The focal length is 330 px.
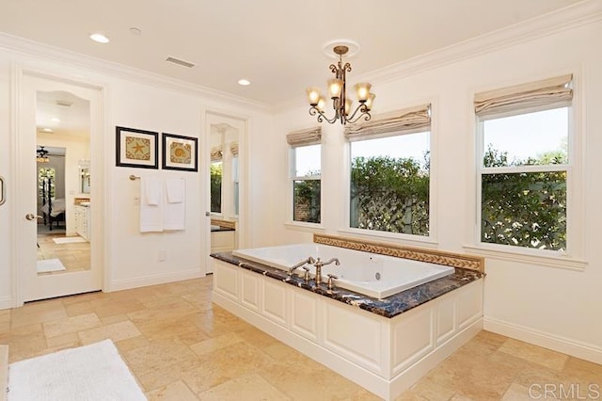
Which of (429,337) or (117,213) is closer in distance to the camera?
(429,337)

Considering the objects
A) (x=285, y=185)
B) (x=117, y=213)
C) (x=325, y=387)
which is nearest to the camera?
(x=325, y=387)

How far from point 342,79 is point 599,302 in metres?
2.58

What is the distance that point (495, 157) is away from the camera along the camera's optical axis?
298cm

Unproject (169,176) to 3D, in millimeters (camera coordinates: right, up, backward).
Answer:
(-1710, 313, -4305)

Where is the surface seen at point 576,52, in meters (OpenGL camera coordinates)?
(2.09, 1.12, -2.50)

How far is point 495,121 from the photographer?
9.81ft

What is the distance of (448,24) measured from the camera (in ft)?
8.89

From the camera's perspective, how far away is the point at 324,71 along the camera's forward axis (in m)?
3.76

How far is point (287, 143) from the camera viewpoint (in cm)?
507

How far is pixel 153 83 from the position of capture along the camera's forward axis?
4.07 metres

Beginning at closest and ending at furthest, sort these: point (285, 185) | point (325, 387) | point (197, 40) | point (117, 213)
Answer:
point (325, 387)
point (197, 40)
point (117, 213)
point (285, 185)

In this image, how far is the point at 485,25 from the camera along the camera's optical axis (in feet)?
8.88

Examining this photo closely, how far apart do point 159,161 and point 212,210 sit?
3.35 ft

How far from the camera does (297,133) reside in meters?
4.80

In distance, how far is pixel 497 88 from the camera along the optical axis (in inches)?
113

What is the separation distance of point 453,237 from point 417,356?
1409mm

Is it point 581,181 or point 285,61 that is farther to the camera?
point 285,61

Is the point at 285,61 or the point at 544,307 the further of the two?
the point at 285,61

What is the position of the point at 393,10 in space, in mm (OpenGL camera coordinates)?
(713, 1459, -2543)

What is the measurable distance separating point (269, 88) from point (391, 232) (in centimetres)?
247

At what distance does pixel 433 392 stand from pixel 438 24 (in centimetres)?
273

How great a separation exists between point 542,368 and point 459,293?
68 cm
